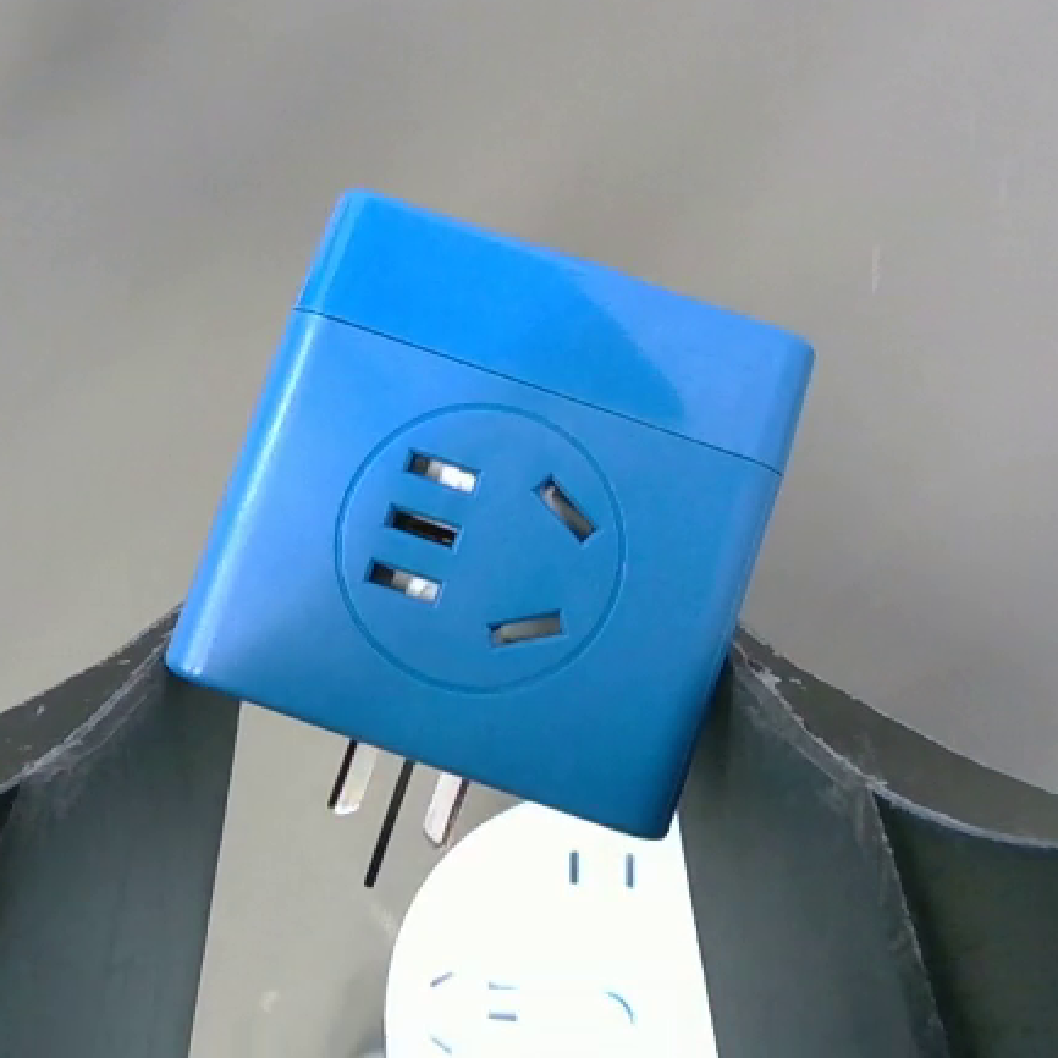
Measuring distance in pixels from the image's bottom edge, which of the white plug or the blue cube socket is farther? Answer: The blue cube socket.
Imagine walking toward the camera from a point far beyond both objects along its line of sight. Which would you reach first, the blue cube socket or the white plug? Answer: The white plug.
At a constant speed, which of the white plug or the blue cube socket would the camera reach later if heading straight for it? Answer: The white plug.
